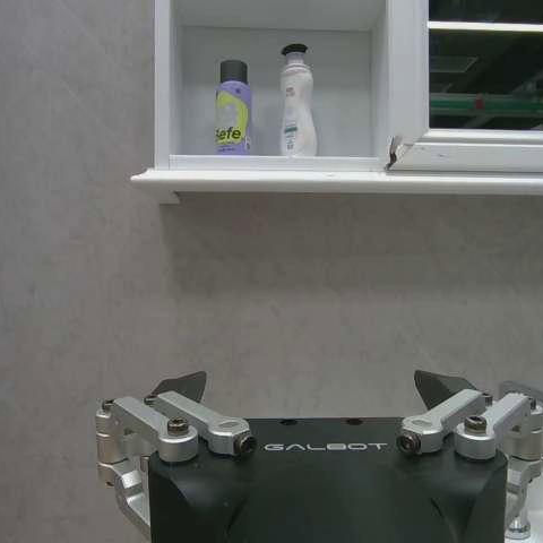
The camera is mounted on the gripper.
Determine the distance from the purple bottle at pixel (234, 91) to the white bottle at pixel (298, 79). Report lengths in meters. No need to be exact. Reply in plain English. The white bottle at pixel (298, 79) lies at a distance from the purple bottle at pixel (234, 91) of about 0.08 m.
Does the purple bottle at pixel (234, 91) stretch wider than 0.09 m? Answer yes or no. No
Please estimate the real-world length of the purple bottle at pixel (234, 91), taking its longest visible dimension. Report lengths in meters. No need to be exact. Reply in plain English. Based on the photo, the length of the purple bottle at pixel (234, 91) is estimated at 0.12 m.
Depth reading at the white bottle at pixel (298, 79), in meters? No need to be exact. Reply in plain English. Relative to the camera, the white bottle at pixel (298, 79) sits at a depth of 0.55 m.
